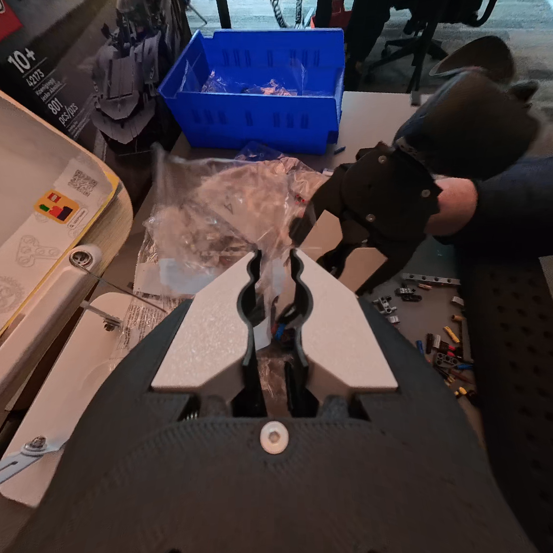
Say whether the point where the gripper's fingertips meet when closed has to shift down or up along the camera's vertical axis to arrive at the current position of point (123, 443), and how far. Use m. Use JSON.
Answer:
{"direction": "down", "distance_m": 0.053}

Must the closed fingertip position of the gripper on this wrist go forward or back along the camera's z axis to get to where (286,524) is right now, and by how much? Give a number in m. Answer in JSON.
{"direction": "back", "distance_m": 0.113}

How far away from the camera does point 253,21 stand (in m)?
2.287

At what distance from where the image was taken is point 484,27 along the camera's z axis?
1983 millimetres

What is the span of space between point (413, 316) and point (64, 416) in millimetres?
431

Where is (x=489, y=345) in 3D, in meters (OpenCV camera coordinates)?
(0.236, 0.076, 0.258)

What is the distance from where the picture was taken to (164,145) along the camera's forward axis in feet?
1.456

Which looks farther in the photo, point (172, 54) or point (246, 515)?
point (172, 54)

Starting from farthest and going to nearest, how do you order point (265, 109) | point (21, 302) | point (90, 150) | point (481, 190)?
point (265, 109)
point (90, 150)
point (481, 190)
point (21, 302)

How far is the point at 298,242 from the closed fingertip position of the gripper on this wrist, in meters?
0.041

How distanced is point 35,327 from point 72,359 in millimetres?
216

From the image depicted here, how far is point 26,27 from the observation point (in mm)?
226

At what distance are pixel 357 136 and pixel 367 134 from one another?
0.020 meters

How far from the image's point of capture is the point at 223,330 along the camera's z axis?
80mm

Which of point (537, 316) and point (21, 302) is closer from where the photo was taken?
point (21, 302)

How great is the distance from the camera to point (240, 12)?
7.850 ft

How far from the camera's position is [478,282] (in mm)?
290

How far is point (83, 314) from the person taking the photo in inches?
12.56

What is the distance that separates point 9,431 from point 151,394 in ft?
1.218

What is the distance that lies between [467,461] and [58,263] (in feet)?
0.662

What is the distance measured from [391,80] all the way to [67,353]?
2.378 meters

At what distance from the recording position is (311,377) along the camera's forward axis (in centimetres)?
7.0

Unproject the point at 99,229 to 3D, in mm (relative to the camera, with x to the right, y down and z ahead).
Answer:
(-132, -35, 173)

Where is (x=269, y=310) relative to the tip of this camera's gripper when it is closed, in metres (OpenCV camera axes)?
(-0.007, 0.047, 0.062)

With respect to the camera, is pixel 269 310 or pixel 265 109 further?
pixel 265 109

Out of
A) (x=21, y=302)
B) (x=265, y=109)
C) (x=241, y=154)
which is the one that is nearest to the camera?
(x=21, y=302)

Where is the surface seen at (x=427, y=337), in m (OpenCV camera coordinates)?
(0.184, 0.074, 0.282)
